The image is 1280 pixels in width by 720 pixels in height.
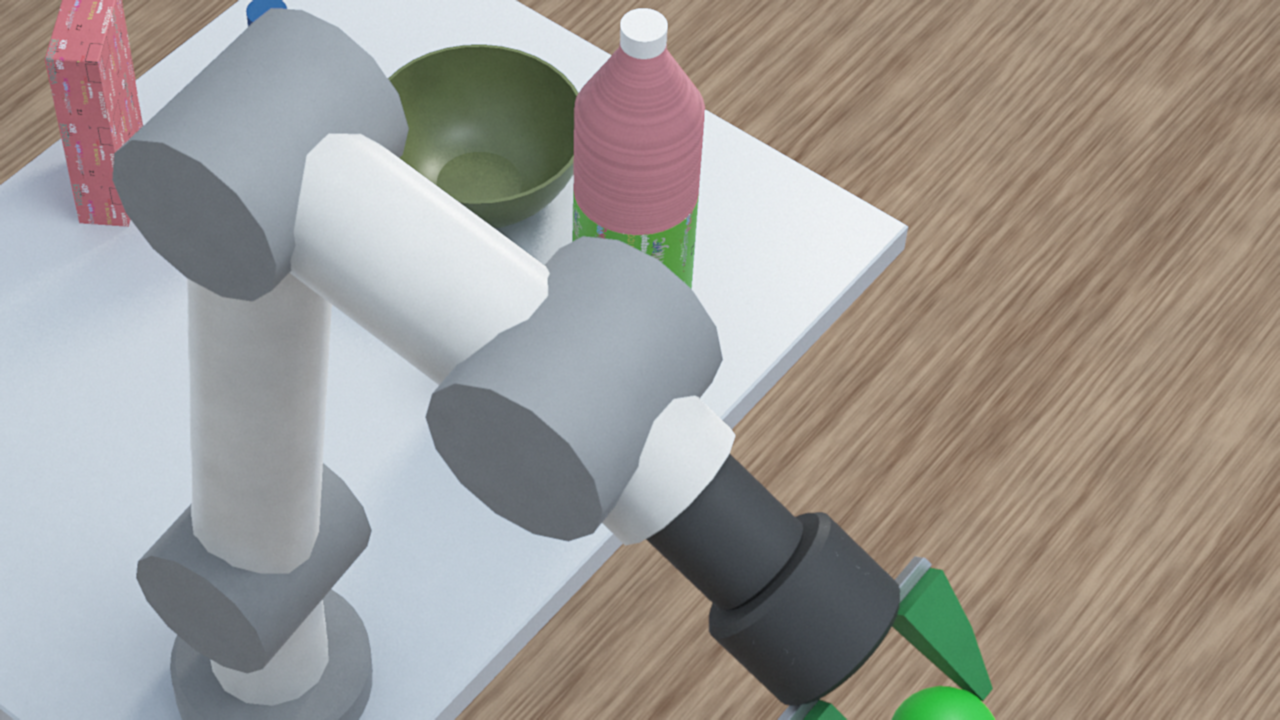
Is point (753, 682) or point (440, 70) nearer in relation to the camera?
point (440, 70)

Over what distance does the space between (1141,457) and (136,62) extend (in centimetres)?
122.2

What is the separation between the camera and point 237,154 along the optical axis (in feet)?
3.91

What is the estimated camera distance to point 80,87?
181.7 cm

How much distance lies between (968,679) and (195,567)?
491 mm

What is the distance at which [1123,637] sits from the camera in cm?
248.6

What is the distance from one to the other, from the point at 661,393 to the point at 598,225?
570 millimetres

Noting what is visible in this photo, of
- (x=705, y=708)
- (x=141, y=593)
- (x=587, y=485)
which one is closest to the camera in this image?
(x=587, y=485)

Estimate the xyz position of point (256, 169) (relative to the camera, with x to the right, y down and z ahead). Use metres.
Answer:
(-0.180, -0.089, 1.192)

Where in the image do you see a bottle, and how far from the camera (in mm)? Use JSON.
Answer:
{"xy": [640, 149], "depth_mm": 1678}

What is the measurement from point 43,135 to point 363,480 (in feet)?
3.96

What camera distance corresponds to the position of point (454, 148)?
1.99 meters

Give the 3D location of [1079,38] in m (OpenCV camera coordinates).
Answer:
(0.519, -0.380, 3.005)

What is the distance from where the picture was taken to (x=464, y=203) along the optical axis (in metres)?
1.86

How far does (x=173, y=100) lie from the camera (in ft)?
4.00

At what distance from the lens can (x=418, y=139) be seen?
1.98 m

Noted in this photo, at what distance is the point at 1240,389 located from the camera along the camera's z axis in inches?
105.65

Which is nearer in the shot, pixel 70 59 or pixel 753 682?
pixel 70 59
